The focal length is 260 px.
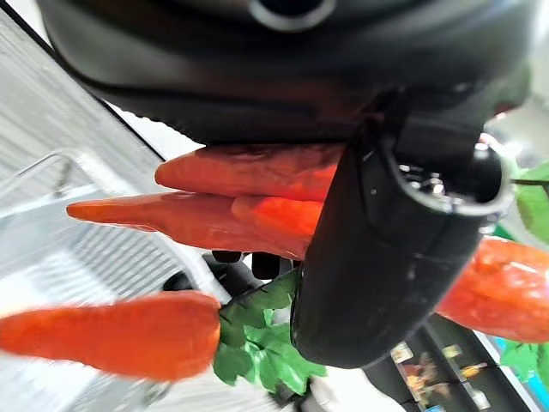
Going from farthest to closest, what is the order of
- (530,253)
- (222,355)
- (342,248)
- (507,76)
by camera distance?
(222,355) → (530,253) → (342,248) → (507,76)

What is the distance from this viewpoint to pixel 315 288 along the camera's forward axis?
0.264 ft

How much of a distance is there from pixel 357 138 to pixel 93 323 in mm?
170

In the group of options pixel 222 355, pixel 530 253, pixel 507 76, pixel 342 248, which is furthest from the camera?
pixel 222 355

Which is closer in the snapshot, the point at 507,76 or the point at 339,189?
the point at 507,76

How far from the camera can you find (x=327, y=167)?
0.101 metres

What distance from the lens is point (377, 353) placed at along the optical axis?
77 millimetres

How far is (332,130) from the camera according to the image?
0.073 metres

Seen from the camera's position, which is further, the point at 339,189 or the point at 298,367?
the point at 298,367

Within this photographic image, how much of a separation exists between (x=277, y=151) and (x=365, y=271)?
6.1 cm

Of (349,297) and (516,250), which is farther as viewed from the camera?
(516,250)

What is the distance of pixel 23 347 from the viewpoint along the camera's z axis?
0.175m

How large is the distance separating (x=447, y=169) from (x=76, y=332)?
0.654ft

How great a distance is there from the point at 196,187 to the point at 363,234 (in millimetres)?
89

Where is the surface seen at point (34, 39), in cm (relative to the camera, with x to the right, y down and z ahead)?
(-131.9, -93.3, 129.9)

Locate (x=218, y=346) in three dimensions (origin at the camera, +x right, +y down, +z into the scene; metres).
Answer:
(-0.035, 0.063, 0.129)

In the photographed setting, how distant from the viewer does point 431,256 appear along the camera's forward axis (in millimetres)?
59

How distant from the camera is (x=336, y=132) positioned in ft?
0.242

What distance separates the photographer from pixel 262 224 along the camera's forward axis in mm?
118

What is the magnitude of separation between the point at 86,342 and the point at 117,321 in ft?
0.073

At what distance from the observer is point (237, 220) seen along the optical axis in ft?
0.407

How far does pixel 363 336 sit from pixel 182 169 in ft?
0.335

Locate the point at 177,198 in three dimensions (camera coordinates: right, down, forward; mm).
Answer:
(-56, -10, 133)
